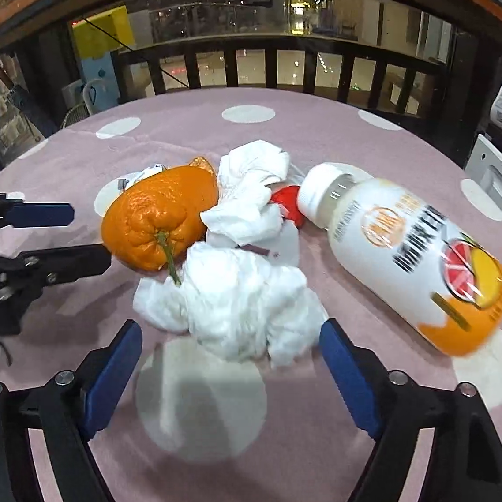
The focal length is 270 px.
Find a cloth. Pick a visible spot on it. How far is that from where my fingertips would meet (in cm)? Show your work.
Where the fingertips would meet: pixel (234, 328), depth ≈ 12.9 cm
Cloth: pixel (244, 307), depth ≈ 12.2 cm
Ahead = object depth − fingertip depth = 12.2 − 12.9 = -0.7 cm
Right of the fingertips ≈ 0.4 cm
Down from the fingertips ≈ -1.2 cm
Distance = √(ahead² + right² + down²) = √((-0.7)² + 0.4² + (-1.2)²) = 1.4 cm
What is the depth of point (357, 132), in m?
0.291
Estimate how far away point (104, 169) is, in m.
0.271
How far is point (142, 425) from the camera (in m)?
0.115
